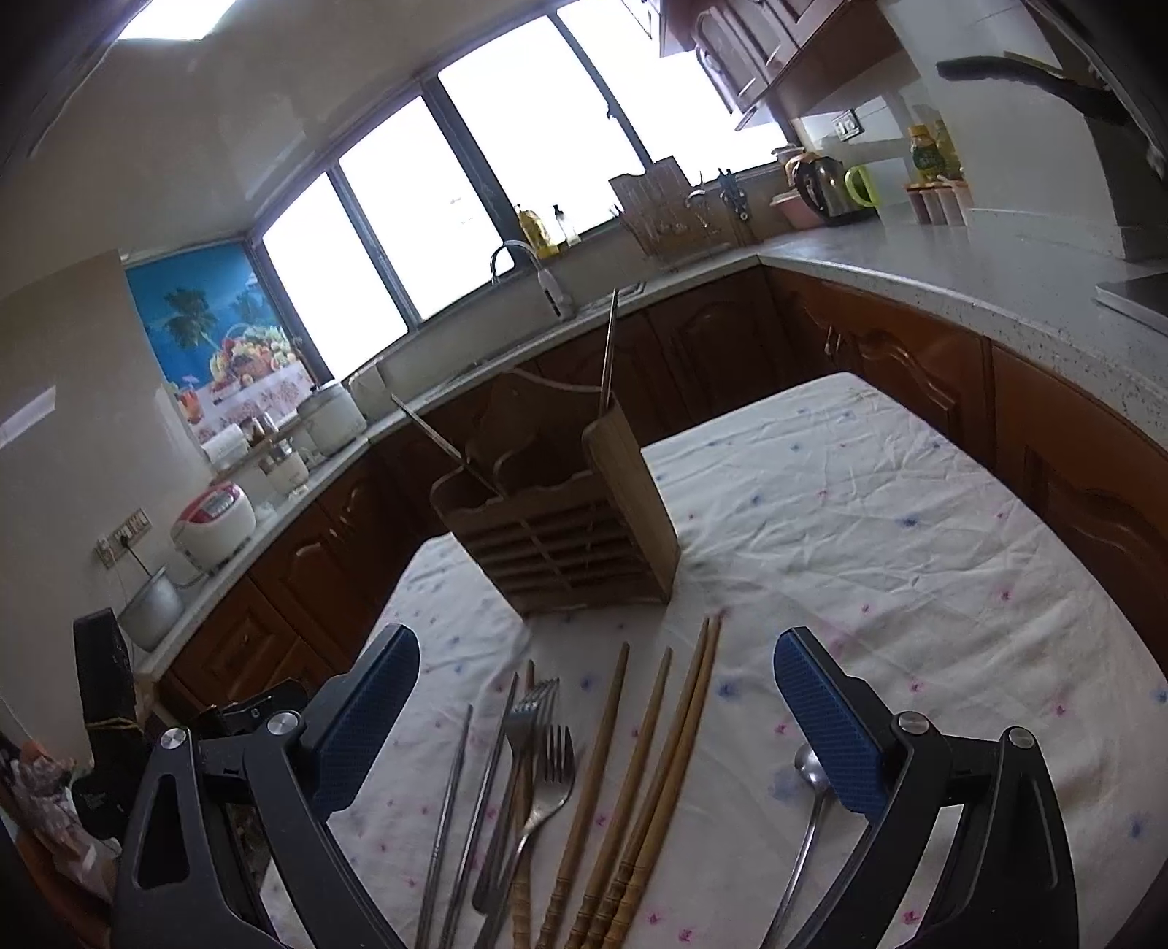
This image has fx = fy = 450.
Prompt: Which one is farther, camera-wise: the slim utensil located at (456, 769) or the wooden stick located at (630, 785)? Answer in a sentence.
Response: Measured from the camera, the farther of the slim utensil located at (456, 769) and the wooden stick located at (630, 785) is the slim utensil.

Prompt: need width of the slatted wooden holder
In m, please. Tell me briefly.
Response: The width of the slatted wooden holder is 0.15 meters.

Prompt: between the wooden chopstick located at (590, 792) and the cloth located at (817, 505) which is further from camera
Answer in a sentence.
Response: Between the cloth located at (817, 505) and the wooden chopstick located at (590, 792), the one that lies farther from the camera is the cloth.

